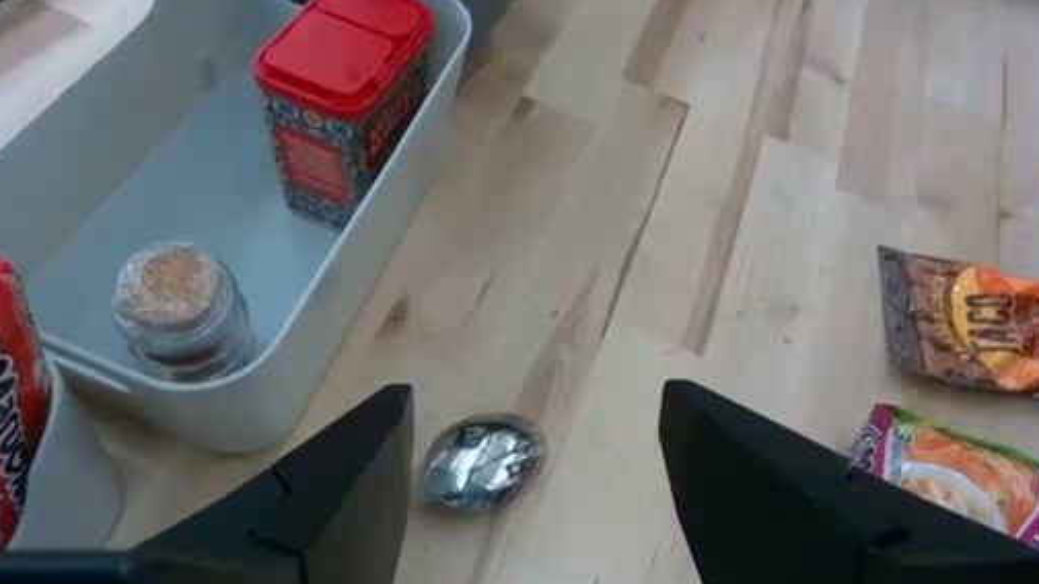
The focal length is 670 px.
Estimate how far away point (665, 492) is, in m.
0.258
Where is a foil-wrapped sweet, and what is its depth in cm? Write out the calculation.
Position in the image: (480, 461)
Opposite edges: (481, 414), (481, 513)
Size in pixels = 513 - 414 = 99 px
Real size ≈ 3.7 cm
Distance from the camera = focal length * real size / size in pixels = 670 * 3.7 / 99 = 25.0 cm
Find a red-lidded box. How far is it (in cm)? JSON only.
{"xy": [336, 99], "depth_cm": 23.1}
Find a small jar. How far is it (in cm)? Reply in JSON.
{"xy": [180, 307], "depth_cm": 20.3}
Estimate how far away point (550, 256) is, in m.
0.311
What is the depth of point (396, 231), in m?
0.284
